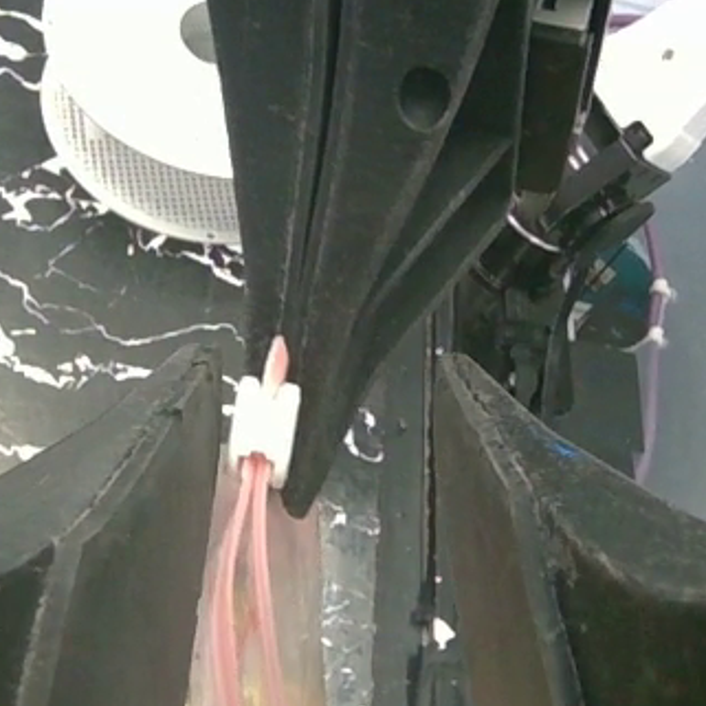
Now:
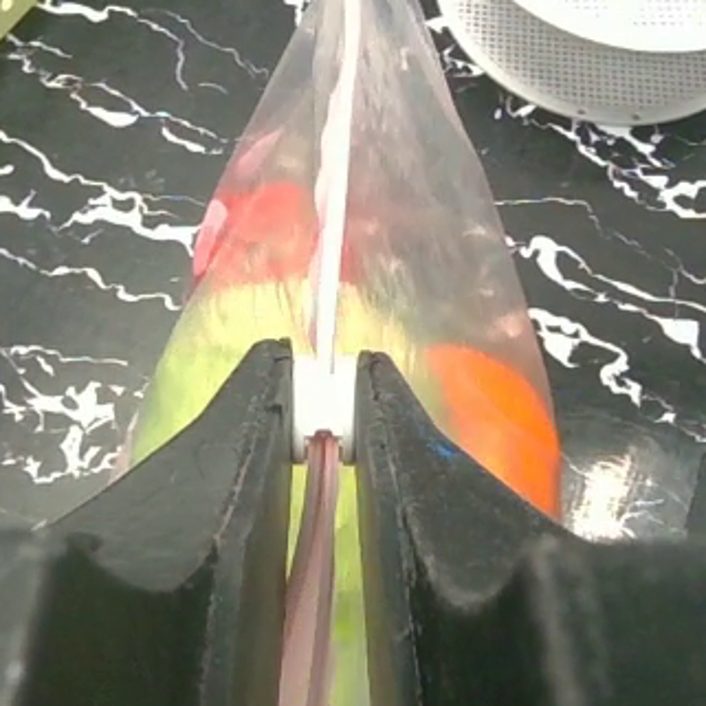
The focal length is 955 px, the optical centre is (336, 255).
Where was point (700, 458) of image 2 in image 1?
[374, 550]
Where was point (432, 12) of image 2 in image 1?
[47, 153]
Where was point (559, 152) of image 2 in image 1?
[196, 279]
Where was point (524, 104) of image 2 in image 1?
[154, 236]
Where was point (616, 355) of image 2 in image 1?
hidden
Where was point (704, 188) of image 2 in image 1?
hidden
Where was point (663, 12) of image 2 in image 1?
hidden
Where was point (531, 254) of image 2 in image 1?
hidden
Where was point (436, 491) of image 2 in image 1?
on the gripper
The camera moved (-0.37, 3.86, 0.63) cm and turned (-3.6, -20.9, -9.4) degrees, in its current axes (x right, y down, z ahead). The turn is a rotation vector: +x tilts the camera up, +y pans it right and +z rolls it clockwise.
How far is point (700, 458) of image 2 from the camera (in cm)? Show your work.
Match in image 1: (374, 550)
Lens distortion: small
Without the rotation = (374, 550) rotated by (3.6, 20.9, 9.4) degrees = (690, 537)
Shift in y = 537 − 458 = 79 px
Pixels from centre = 537 − 255 = 282 px
Depth = (focal length × move down − pixels from centre × move ahead) ÷ shift = (955 × 3.86 − 282 × 0.63) ÷ 79 = (3686.3 − 177.66) ÷ 79 = 3508.64 ÷ 79 = 44.4 cm
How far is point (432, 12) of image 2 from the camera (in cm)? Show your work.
Match in image 1: (47, 153)
Lens distortion: small
Without the rotation = (47, 153) rotated by (3.6, 20.9, 9.4) degrees = (426, 80)
Shift in y = 80 − 12 = 68 px
Pixels from centre = 80 − 255 = -175 px
Depth = (focal length × move down − pixels from centre × move ahead) ÷ shift = (955 × 3.86 − (-175) × 0.63) ÷ 68 = (3686.3 − (-110.25)) ÷ 68 = 3796.55 ÷ 68 = 55.8 cm
